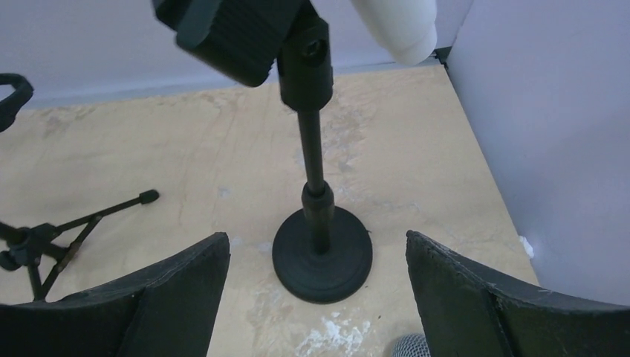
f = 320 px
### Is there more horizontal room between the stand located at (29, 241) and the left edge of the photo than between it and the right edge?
No.

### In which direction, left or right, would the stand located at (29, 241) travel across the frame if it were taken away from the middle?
Left.

